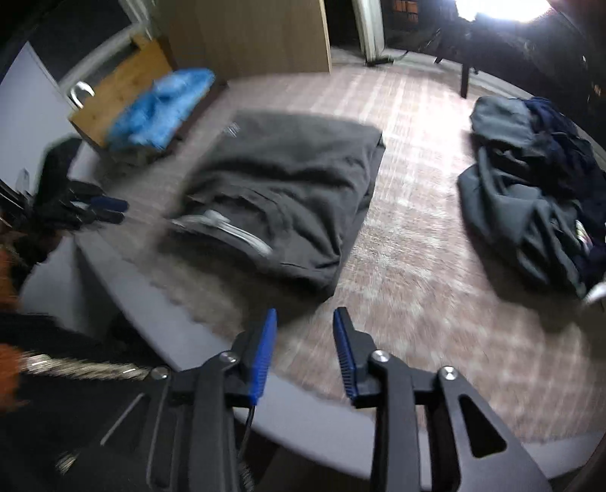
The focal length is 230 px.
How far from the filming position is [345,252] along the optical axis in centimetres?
22.9

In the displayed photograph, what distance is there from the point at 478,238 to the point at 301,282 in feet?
0.667

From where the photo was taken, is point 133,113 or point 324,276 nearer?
point 324,276

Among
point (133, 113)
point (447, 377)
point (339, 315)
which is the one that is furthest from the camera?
point (133, 113)

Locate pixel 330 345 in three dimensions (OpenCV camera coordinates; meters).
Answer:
(0.024, 0.084, 0.200)

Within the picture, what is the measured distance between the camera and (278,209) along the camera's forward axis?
0.770 ft

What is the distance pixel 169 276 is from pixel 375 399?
0.994 feet

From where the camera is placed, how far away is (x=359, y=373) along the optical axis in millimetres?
73

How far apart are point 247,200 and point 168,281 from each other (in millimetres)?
161

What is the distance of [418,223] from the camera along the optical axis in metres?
0.228

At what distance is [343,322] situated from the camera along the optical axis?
0.337ft

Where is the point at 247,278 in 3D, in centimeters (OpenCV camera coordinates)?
(-6.2, 2.7, 25.0)

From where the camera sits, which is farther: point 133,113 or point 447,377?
point 133,113

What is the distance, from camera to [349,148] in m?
0.274

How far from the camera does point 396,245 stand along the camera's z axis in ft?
0.732

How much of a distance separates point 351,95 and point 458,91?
235 mm

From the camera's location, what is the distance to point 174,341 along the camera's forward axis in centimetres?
24.0
